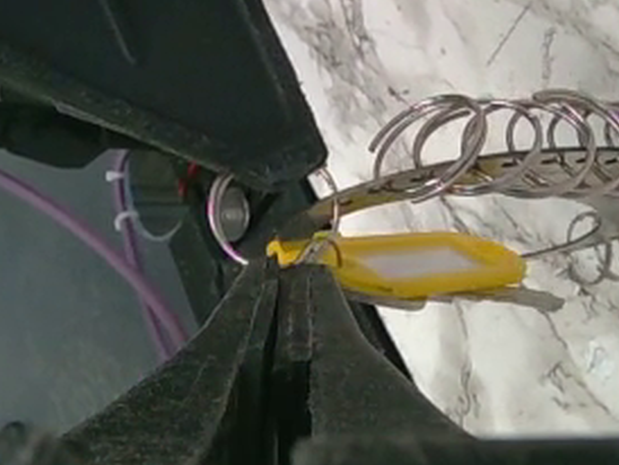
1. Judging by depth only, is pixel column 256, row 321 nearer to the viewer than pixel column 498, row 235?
yep
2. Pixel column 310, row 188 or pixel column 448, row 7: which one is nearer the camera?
That would be pixel column 448, row 7.
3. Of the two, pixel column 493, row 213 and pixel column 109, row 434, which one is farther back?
The farther one is pixel column 493, row 213.
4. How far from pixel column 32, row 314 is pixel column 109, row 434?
Around 70.8 cm.
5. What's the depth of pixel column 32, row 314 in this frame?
75.0 cm.
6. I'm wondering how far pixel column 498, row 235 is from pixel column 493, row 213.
Best guess: 0.9 cm.
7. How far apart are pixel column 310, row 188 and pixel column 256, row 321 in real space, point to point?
Looks like 35.4 cm.
